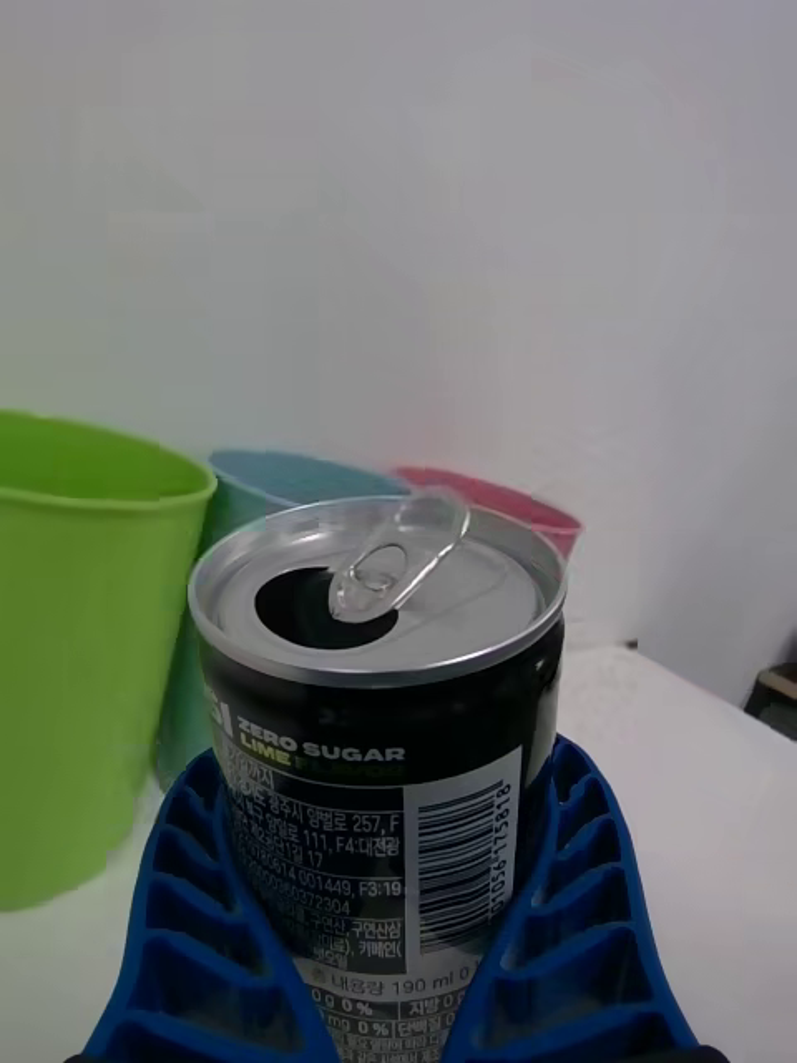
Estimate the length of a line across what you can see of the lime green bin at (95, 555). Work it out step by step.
Physical span ≈ 25.1 cm
Edges: (107, 431), (107, 859)
Apparent span = 859 - 431 = 428 px
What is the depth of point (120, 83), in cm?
36.2
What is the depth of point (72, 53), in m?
0.345
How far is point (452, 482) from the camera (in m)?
0.617
